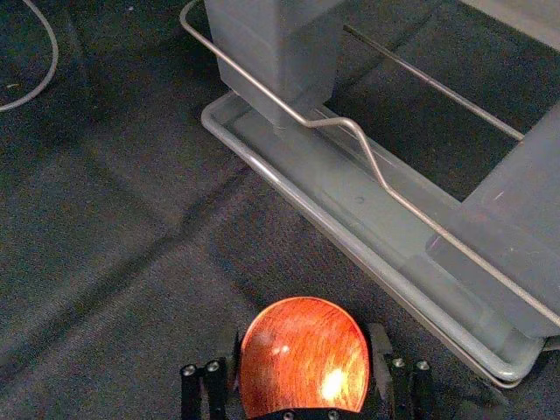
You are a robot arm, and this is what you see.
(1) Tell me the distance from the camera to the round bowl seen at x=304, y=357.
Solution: In camera coordinates, the round bowl seen at x=304, y=357 has a depth of 7 inches.
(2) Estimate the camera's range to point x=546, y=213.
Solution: The z-distance from the camera to point x=546, y=213 is 4 inches.
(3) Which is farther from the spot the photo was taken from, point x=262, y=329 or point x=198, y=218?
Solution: Of the two, point x=262, y=329 and point x=198, y=218, the farther is point x=198, y=218.
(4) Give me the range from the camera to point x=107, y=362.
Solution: The camera sees point x=107, y=362 at a depth of 7 inches.
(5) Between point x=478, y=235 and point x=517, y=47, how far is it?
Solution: The direct distance between point x=517, y=47 and point x=478, y=235 works out to 10 inches.
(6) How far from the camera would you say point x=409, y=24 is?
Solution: The camera sees point x=409, y=24 at a depth of 12 inches.
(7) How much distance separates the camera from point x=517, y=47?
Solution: The camera is separated from point x=517, y=47 by 11 inches.
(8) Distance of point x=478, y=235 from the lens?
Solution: In camera coordinates, point x=478, y=235 has a depth of 5 inches.
